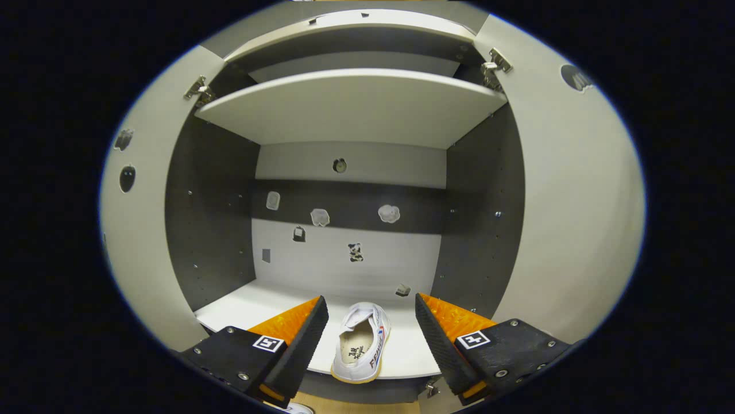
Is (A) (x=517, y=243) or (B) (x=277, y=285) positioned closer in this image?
(A) (x=517, y=243)

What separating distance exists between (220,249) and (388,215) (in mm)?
408

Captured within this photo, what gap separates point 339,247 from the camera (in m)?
0.428

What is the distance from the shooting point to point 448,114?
23.1cm

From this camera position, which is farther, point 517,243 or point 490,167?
point 490,167

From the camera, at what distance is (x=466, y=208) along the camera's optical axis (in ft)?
0.988

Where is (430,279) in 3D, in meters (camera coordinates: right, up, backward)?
(0.157, -0.195, -0.419)

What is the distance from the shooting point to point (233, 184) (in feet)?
1.127

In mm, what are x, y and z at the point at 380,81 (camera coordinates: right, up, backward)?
(15, 178, -170)

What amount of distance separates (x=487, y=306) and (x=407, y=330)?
19.5cm

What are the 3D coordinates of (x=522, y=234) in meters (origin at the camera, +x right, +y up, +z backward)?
(0.175, -0.030, -0.154)

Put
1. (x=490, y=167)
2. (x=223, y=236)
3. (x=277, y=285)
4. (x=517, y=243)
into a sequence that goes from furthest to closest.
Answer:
(x=277, y=285)
(x=223, y=236)
(x=490, y=167)
(x=517, y=243)

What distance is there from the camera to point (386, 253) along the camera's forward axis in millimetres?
423

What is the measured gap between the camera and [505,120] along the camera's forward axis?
16.9 centimetres

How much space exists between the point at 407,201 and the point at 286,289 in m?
0.423

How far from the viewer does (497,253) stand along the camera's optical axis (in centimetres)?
19.6

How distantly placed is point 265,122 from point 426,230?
1.446ft

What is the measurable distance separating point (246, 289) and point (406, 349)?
430 millimetres

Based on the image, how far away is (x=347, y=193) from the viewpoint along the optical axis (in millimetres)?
422

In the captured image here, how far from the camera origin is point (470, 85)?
0.151 meters

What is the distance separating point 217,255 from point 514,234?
1.754ft

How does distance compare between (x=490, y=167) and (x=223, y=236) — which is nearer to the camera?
(x=490, y=167)

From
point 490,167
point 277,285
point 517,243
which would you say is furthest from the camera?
point 277,285
